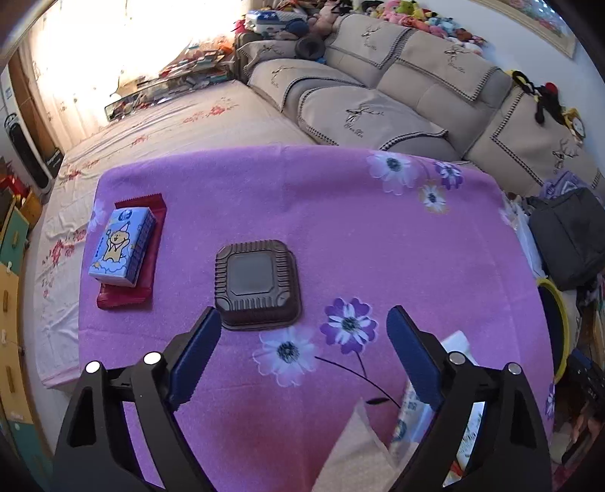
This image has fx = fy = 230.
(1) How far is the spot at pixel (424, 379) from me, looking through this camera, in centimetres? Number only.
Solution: 6.8
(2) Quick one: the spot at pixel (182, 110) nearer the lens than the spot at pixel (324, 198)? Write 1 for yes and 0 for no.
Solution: 0
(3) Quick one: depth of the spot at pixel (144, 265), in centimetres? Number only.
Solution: 18.4
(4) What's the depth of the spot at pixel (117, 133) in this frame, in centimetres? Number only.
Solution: 123.1
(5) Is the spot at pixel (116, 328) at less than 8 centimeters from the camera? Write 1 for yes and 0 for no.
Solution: 0
